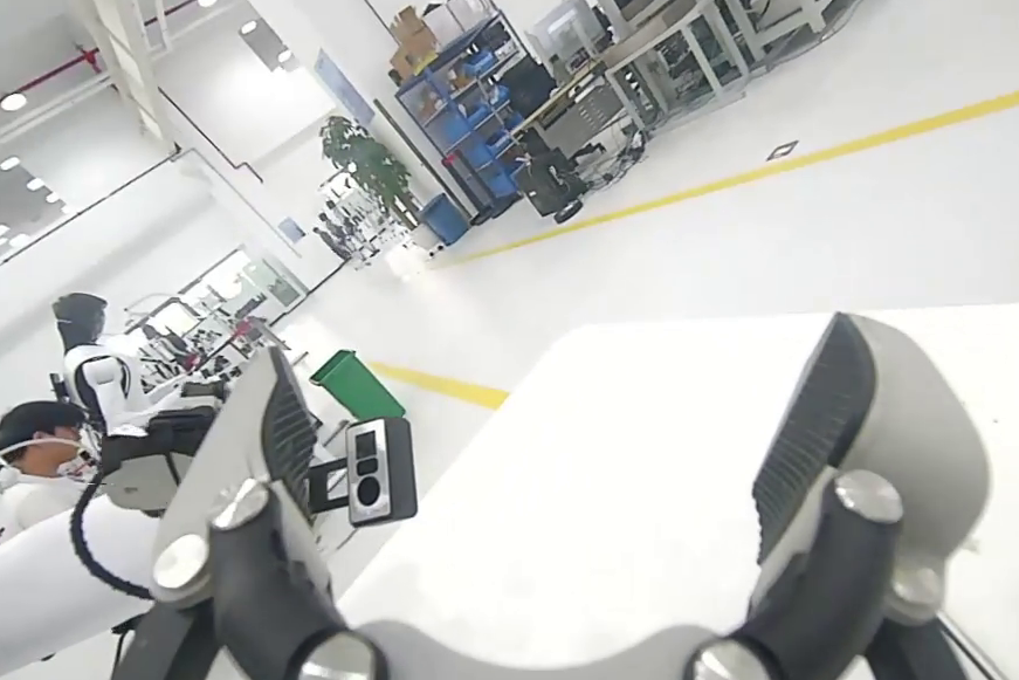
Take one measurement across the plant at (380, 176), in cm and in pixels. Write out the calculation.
Physical size ≈ 140.1 cm
Endpoints: (324, 123), (416, 209)
Size in the image = √((416 − 324)² + (209 − 123)²) = 126 px
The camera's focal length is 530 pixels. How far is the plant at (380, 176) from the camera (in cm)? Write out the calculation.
Distance = focal length × physical size / size in the image = 530 × 140.1 / 126 = 589.3 cm
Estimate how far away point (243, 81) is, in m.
6.36
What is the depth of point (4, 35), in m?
5.20
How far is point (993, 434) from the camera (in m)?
0.29
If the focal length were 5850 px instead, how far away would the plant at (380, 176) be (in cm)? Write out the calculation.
Distance = focal length × physical size / size in the image = 5850 × 140.1 / 126 = 6504.6 cm
